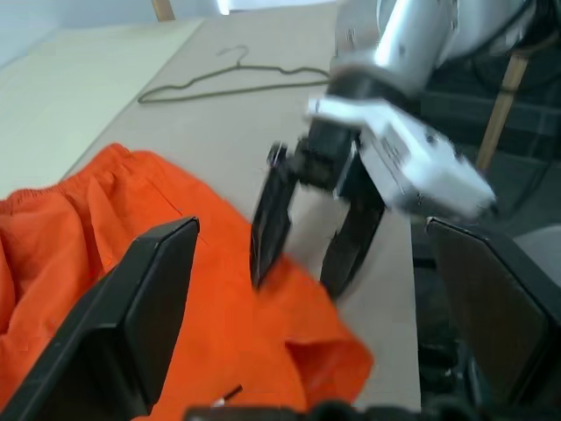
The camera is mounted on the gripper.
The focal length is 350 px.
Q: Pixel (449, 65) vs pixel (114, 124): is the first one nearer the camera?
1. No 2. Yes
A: 2
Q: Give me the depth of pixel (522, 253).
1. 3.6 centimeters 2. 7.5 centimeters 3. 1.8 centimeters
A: 2
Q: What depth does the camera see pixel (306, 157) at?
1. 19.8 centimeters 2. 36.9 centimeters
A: 1
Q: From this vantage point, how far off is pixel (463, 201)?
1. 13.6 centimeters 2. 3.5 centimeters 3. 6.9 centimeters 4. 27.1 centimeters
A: 1
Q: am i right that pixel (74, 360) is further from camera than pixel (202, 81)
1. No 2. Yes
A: 1
